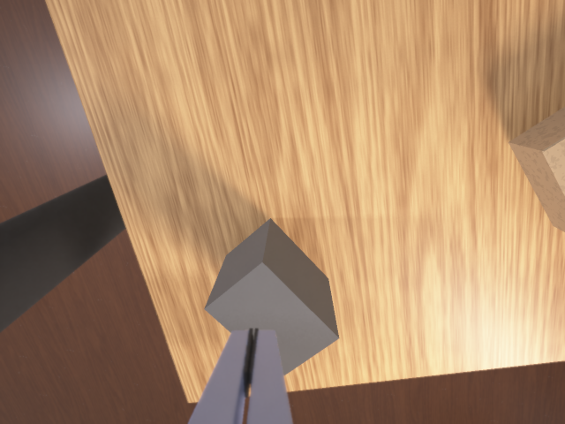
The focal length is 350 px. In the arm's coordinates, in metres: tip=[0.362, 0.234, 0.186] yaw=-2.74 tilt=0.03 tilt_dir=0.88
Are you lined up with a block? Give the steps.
Block: pixel (275, 295)
Going straight down, the gripper lands at: (278, 189)
Offset right in the image ≈ 0.001 m
Offset up in the image ≈ -0.046 m
Image right, in the arm's axes = (cos(yaw), sin(yaw)) = (cos(-2.74), sin(-2.74)) = (-0.920, -0.391)
Image up, in the arm's axes = (-sin(yaw), cos(yaw)) = (0.391, -0.920)
Move = offset right × image right + offset up × image up = 0.001 × (-0.920, -0.391) + (-0.046) × (0.391, -0.920) = (-0.019, 0.042) m
Goal = tip + move = (0.362, 0.234) + (-0.019, 0.042) = (0.343, 0.276) m
Length of the move = √((-0.019)² + 0.042²) = 0.046 m
Lined up (within 0.02 m)? 0.046 ≥ 0.02, so no
